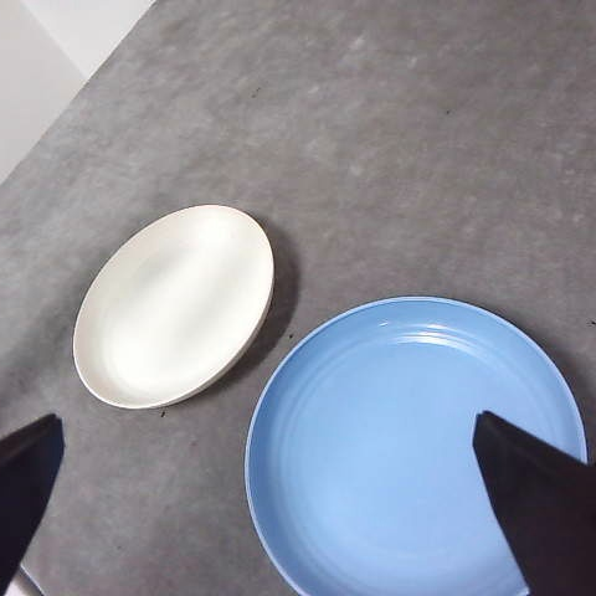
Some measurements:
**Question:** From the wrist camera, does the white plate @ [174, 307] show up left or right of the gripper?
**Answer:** left

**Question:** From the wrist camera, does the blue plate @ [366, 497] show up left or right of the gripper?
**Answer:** right

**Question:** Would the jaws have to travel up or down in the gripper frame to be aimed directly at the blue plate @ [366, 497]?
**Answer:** down

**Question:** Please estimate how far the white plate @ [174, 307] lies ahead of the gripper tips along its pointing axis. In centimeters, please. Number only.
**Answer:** 35.9

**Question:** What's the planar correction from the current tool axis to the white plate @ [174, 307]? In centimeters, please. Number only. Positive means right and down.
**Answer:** [-8.4, 11.8]

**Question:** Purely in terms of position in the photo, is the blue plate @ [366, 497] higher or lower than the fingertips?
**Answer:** lower

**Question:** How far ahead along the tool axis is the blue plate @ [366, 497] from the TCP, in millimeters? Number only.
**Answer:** 171

